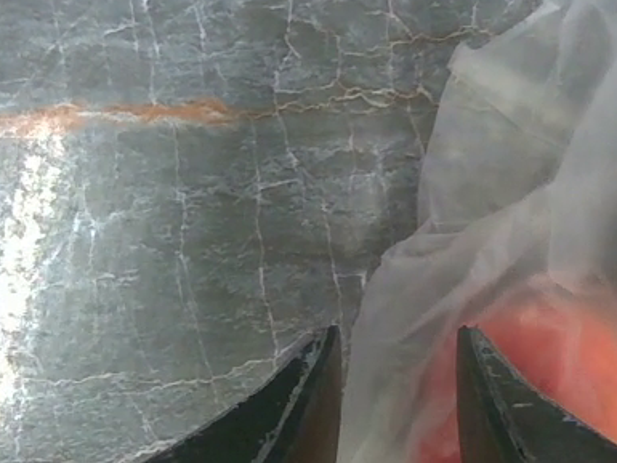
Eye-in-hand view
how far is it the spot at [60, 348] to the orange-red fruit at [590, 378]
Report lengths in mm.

~135 millimeters

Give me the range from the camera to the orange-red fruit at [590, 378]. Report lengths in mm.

~178 millimeters

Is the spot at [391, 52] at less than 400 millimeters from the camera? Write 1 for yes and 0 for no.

1

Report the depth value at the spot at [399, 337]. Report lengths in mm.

~185 millimeters

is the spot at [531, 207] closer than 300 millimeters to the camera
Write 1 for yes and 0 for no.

1

